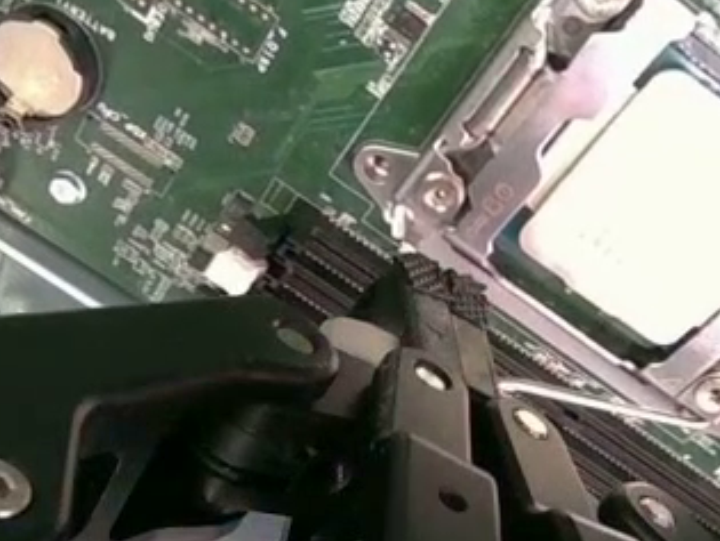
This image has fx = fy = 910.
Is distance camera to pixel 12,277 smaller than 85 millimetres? no
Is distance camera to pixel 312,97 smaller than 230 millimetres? yes
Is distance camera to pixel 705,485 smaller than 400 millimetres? yes
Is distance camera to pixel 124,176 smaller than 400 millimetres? yes
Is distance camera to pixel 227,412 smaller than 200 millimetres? yes
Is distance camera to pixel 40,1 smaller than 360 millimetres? yes
